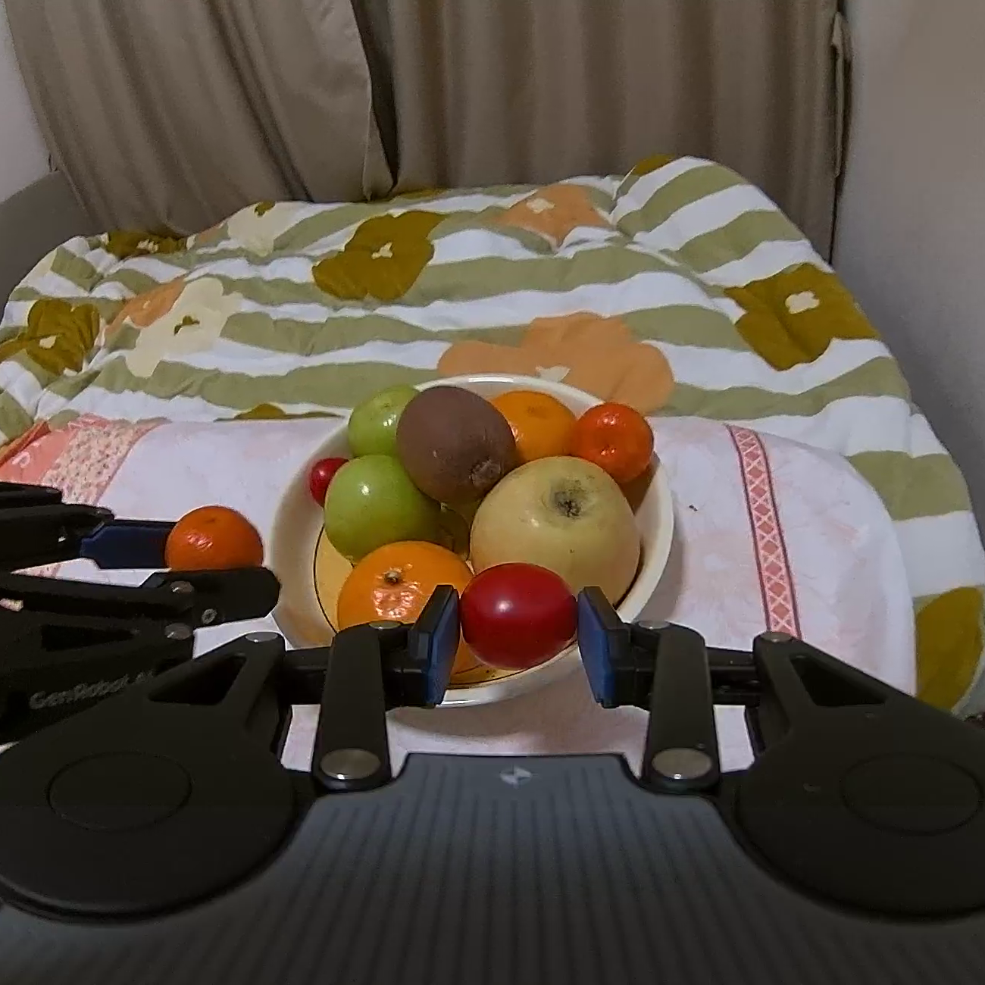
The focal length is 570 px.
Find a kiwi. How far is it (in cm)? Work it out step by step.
Position in the image: (452, 439)
Endpoints: (412, 479), (493, 407)
Size in the image = sqrt((493 - 412)^2 + (479 - 407)^2) = 108 px
Real size: about 4.7 cm
Distance = focal length * real size / size in the image = 570 * 4.7 / 108 = 24.8 cm
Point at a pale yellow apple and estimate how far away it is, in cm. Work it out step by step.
Position in the image: (558, 514)
Endpoints: (481, 504), (639, 541)
Size in the image = sqrt((639 - 481)^2 + (541 - 504)^2) = 162 px
Real size: about 6.6 cm
Distance = focal length * real size / size in the image = 570 * 6.6 / 162 = 23.2 cm
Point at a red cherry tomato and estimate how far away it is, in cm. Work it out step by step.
Position in the image: (515, 610)
Endpoints: (517, 563), (517, 670)
Size in the image = 670 - 563 = 107 px
Real size: about 2.7 cm
Distance = focal length * real size / size in the image = 570 * 2.7 / 107 = 14.4 cm
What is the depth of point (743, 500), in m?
0.29
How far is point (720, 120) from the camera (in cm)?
104.2
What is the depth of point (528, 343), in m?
0.72
